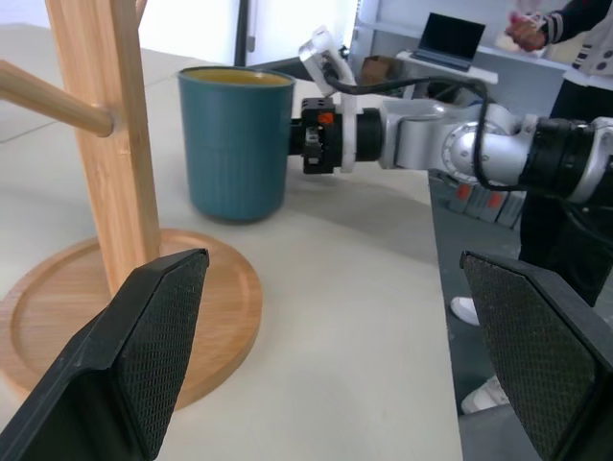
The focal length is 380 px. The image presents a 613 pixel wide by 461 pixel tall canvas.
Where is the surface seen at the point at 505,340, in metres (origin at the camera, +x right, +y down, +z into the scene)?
(0.043, 0.024, 0.081)

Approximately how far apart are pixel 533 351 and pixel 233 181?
0.803ft

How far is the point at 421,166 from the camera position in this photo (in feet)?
1.10

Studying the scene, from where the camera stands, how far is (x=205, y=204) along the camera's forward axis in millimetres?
300

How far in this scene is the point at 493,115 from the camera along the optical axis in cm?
30.0

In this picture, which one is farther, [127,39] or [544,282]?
[127,39]

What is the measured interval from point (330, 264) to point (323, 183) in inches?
5.06

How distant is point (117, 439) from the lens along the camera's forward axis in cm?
6.1

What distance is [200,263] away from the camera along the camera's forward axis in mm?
97

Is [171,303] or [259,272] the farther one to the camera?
[259,272]

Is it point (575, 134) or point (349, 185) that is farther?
point (349, 185)

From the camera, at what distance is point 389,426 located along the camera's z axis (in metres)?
0.19

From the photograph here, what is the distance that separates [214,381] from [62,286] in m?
0.11

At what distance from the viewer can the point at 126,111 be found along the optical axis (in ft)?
0.47

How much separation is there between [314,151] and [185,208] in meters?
0.12

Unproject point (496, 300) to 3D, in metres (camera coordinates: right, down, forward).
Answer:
(0.044, 0.016, 0.087)

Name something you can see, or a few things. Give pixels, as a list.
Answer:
- person (575, 28)

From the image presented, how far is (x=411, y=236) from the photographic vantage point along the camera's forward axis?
339 mm
